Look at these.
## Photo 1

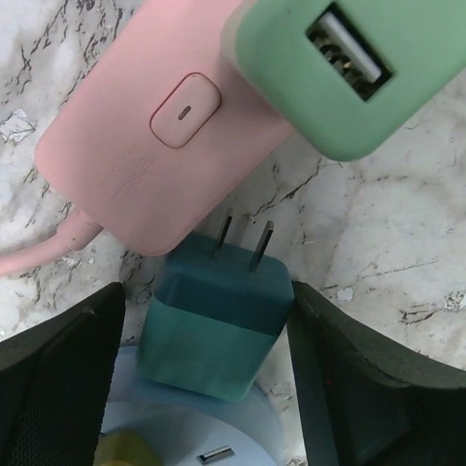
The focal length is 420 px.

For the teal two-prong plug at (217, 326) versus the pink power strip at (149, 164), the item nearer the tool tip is the teal two-prong plug.
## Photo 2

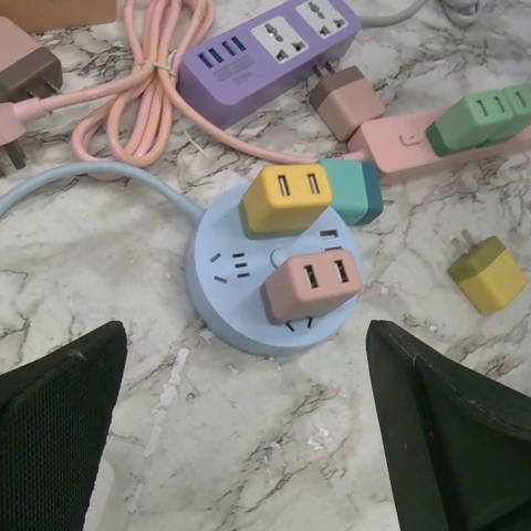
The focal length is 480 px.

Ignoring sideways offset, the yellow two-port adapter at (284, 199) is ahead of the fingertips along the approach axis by 4.3 in.
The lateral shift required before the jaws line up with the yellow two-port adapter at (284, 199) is 0.6 in right.
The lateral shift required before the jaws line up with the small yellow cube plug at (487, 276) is 6.5 in right.
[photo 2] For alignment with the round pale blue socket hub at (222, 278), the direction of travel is left.
